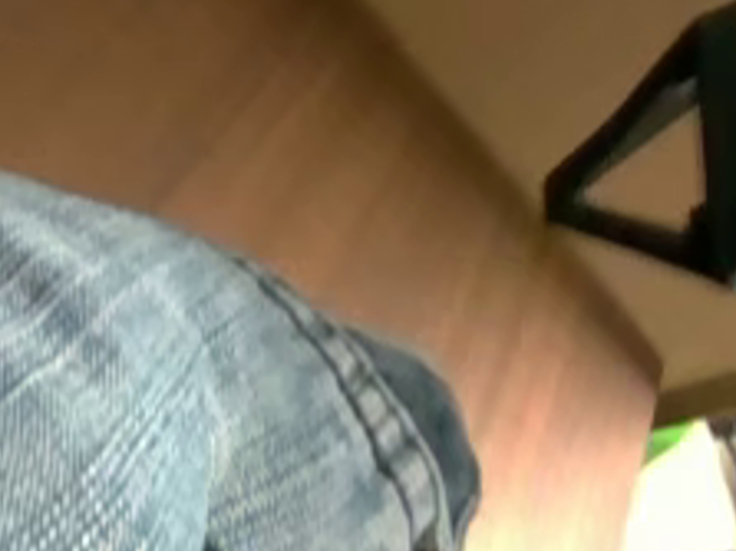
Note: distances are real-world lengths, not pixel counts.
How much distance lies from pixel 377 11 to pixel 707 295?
31.5 centimetres

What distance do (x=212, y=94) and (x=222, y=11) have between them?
6.7 cm

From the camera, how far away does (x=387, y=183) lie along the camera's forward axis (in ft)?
2.374

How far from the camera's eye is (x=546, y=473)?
2.415ft

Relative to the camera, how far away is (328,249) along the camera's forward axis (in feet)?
2.158

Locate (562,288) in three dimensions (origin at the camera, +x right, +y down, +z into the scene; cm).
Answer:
(13.4, 0.8, 83.3)

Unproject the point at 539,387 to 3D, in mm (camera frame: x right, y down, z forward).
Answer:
(108, 74, 766)

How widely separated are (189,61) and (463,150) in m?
0.250

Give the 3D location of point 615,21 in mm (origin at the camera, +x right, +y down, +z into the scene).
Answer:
(156, -167, 749)

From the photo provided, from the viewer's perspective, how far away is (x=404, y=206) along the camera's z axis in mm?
727

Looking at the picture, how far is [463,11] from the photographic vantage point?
0.773 m

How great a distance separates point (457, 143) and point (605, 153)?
48.7 cm

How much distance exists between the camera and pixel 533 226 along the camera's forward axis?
2.734 feet

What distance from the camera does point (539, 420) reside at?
0.752 metres

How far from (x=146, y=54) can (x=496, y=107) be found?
0.299 m

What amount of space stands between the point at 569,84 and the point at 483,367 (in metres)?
0.209

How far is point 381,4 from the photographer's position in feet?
2.581

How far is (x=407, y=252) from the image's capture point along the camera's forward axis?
0.712 m
